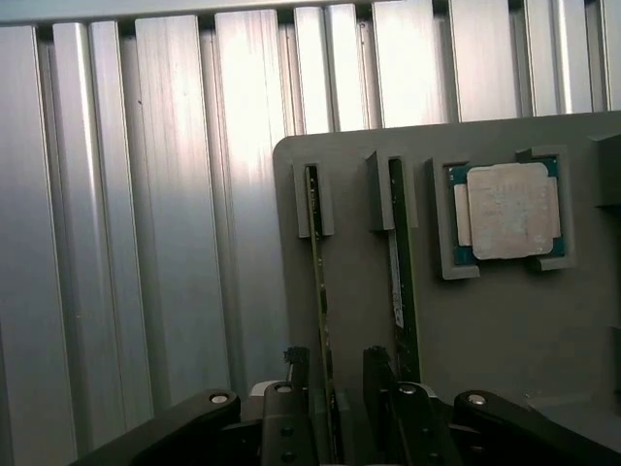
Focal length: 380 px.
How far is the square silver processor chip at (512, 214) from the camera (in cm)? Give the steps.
True span ≈ 4.3 cm
Endpoints: (509, 163), (516, 257)
Span in the image = √((516 - 509)² + (257 - 163)²) = 94 px
Distance = focal length × true span / span in the image = 380 × 4.3 / 94 = 17.4 cm
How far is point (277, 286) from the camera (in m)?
0.19
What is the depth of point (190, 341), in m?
0.19
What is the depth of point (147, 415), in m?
0.19
